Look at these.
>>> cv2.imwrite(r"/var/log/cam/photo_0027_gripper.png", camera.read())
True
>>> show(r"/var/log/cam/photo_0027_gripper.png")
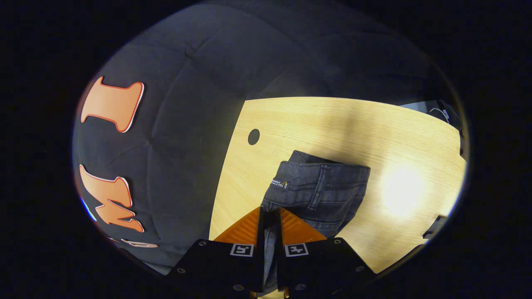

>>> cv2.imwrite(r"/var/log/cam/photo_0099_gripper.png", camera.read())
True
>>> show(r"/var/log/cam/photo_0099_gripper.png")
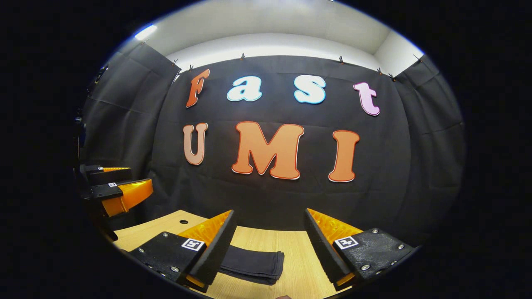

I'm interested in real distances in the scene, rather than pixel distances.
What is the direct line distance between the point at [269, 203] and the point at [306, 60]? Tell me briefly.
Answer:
Straight line: 105.2 centimetres.
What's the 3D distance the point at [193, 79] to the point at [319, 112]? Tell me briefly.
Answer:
Roughly 96.8 centimetres in a straight line.
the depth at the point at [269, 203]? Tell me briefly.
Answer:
Estimated at 66.5 centimetres.
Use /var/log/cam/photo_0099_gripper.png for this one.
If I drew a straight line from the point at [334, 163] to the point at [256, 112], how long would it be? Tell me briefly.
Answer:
Best guess: 52.5 centimetres.
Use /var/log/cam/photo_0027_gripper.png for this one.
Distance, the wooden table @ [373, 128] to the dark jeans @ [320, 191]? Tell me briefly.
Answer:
About 17.5 centimetres, straight-line.
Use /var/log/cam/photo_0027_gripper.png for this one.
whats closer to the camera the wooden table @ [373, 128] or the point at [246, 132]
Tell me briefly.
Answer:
Closer: the wooden table @ [373, 128]
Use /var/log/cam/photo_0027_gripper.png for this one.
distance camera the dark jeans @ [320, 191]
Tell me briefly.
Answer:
About 16.0 centimetres from the camera.
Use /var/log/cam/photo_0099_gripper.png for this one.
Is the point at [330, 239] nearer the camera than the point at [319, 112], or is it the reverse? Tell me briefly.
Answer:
The point at [330, 239], by the look of it.
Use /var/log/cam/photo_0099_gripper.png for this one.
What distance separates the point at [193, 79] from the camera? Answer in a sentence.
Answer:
I'd estimate 78.2 centimetres.
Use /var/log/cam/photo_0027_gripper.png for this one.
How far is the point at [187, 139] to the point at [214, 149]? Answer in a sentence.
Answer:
It comes to 11.6 centimetres.
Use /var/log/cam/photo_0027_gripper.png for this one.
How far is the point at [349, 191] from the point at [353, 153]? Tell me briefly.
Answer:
About 9.9 centimetres apart.
